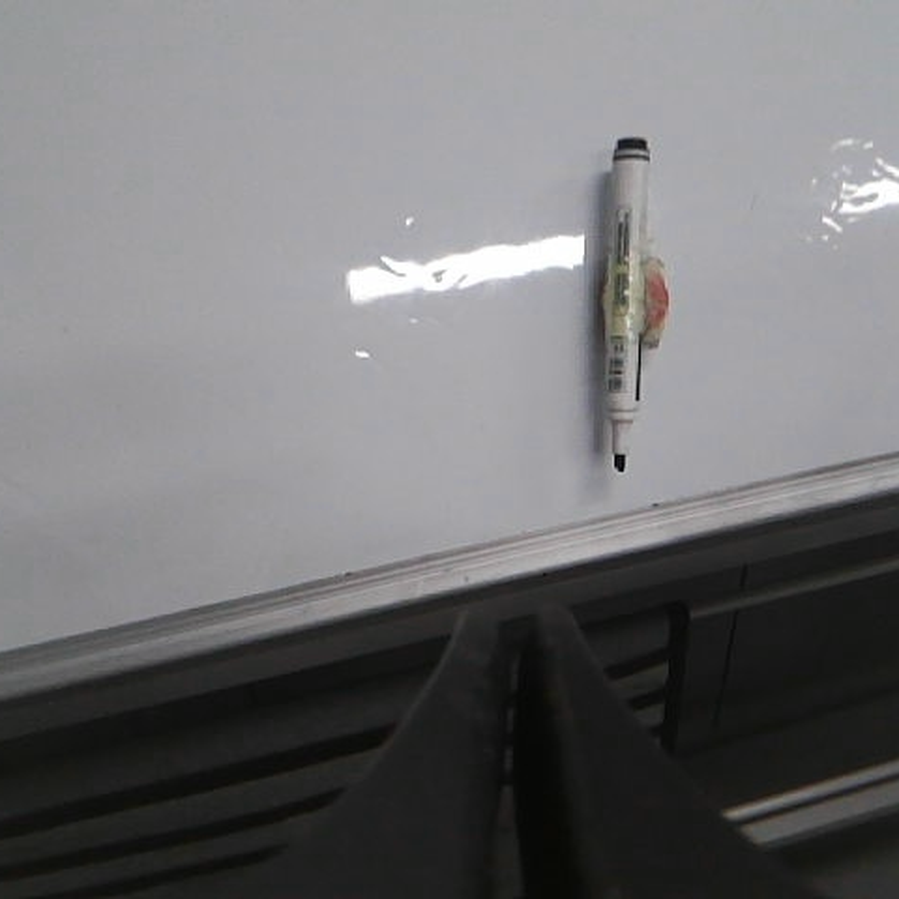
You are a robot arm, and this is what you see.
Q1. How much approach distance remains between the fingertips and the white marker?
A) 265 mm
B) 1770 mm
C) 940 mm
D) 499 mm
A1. A)

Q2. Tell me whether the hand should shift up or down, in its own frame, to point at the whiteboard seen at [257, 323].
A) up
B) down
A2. B)

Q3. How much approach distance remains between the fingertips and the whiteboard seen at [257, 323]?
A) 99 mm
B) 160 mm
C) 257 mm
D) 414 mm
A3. C)

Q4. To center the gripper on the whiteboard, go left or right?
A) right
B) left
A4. B)

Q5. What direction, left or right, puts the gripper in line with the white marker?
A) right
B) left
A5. A)

